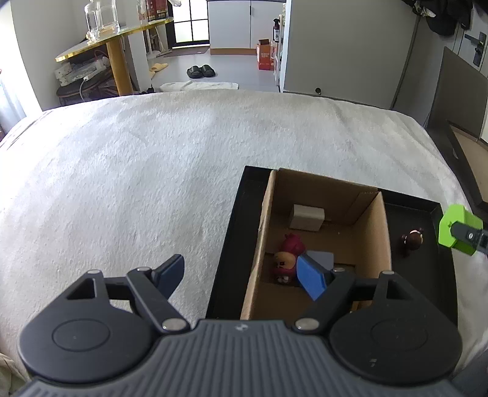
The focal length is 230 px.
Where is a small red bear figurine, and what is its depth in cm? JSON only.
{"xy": [292, 247], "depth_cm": 28.6}
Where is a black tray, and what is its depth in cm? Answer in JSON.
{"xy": [427, 267], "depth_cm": 29.0}
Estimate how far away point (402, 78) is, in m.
1.207
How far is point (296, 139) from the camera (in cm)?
51.1
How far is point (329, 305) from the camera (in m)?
0.069
